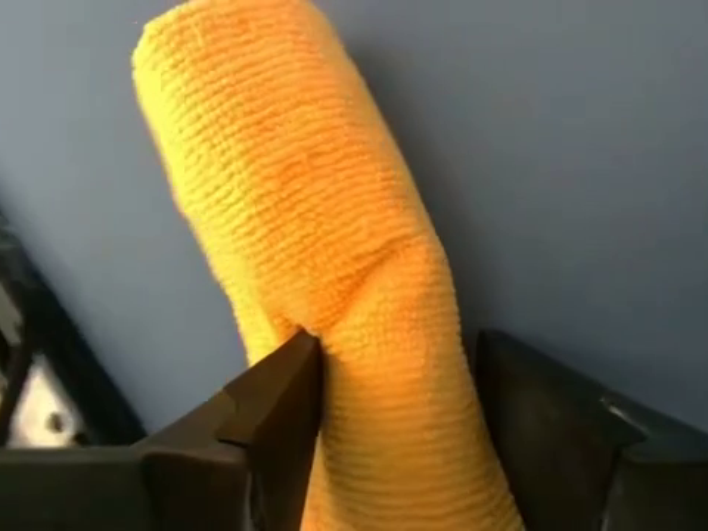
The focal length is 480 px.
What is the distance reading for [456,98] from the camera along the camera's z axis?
95 millimetres

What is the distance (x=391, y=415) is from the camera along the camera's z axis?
8.8cm

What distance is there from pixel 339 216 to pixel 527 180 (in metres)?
0.04

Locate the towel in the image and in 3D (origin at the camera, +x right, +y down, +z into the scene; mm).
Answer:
[319, 280], at (-7, 3, 91)

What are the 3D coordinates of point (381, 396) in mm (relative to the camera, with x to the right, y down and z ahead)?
(5, 24, 89)

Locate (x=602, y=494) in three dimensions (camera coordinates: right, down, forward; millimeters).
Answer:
(32, 30, 61)

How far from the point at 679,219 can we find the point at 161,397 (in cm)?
16.3

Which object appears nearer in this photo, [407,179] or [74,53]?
[407,179]

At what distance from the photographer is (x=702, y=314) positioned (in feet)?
0.27

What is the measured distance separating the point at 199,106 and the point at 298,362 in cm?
5.0

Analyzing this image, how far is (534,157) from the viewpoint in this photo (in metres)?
0.09

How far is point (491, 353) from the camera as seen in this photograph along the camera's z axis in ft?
0.31

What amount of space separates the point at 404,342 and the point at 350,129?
4.2 centimetres

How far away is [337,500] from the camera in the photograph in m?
0.09

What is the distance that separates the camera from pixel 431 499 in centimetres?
8.8

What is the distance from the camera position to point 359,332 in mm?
90

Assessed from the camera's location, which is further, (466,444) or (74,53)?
(74,53)
